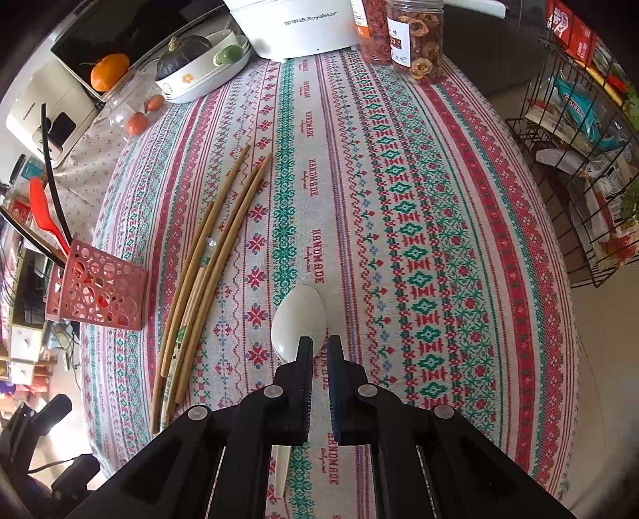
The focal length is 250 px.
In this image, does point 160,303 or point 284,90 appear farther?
point 284,90

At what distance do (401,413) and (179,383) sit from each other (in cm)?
18.0

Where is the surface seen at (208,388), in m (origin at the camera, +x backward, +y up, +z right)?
(-0.167, -0.086, -0.090)

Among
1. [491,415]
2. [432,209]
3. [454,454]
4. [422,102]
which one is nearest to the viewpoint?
[454,454]

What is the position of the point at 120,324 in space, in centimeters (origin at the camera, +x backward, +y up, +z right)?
(-17.5, -4.2, -19.1)

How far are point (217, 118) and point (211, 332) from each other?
0.875 ft

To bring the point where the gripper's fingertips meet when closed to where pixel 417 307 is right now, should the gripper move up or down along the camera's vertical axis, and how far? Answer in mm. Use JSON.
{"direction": "up", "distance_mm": 20}

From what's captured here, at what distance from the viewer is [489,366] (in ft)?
0.397

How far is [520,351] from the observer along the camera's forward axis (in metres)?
0.117

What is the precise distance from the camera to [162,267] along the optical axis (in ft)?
0.685

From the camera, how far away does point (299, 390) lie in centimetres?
8.4

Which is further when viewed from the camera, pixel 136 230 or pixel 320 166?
pixel 136 230

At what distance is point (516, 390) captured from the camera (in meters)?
0.110

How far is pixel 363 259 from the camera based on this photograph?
16.3 centimetres

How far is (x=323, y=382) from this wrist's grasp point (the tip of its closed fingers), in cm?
3.5

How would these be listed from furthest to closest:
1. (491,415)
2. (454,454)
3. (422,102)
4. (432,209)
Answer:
(422,102) > (432,209) > (491,415) > (454,454)

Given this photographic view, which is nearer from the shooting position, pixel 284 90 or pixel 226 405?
pixel 226 405

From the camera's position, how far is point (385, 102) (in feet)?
0.637

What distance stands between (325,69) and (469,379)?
35.6cm

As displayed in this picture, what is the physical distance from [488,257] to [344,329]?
111 millimetres

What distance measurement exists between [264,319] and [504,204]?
0.199m

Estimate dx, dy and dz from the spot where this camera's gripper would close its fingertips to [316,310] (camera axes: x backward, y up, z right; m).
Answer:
(-0.032, 0.017, -0.004)

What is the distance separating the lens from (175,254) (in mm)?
208

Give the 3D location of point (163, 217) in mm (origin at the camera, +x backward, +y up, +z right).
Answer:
(-227, 70, -175)

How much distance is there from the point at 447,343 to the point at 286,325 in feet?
0.343

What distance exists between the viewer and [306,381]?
0.089 m

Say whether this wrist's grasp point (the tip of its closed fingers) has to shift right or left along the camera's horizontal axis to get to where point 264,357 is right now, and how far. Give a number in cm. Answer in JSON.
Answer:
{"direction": "left", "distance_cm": 4.1}
